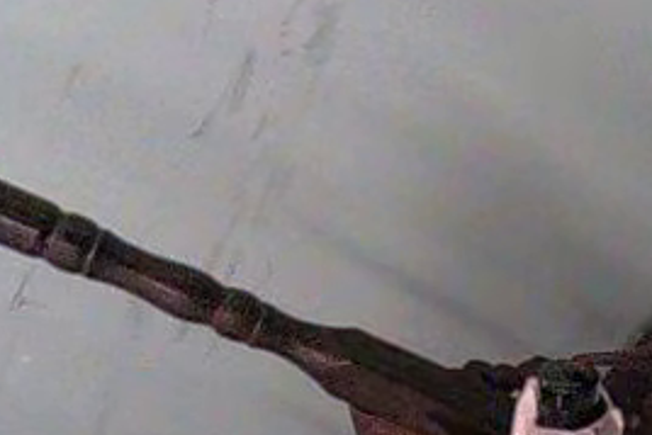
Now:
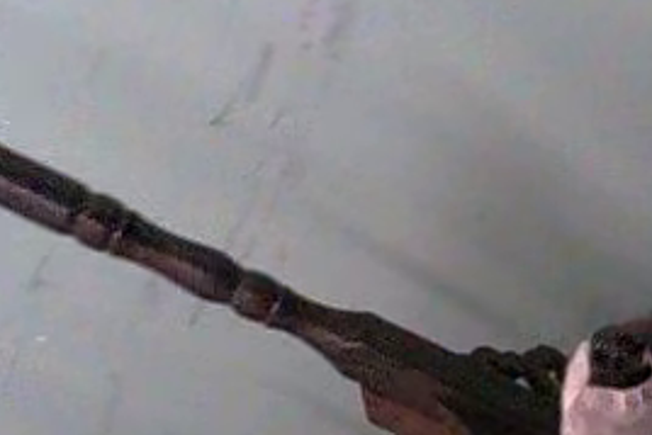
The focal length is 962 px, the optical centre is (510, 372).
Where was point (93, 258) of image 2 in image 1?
[69, 279]
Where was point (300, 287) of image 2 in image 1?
[283, 304]
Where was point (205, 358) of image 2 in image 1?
[194, 374]
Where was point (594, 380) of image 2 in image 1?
moved
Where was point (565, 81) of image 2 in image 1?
[554, 83]
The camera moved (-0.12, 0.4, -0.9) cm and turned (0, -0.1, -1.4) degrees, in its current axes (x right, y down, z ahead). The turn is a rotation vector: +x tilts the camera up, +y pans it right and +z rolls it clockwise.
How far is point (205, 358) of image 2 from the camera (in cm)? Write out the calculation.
Same point in image 1: (194, 374)
Lens distortion: small
With the camera's turn undone = (194, 374) rotated by (0, 0.1, 1.4) degrees = (196, 366)
Disparity in x = 196 − 205 = -9 px, too small to triangulate
Depth by eye ≈ 41.9 cm
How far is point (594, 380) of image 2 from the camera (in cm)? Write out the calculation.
Same point in image 1: it moved, so can't triangulate
Depth by eye ≈ 13.7 cm
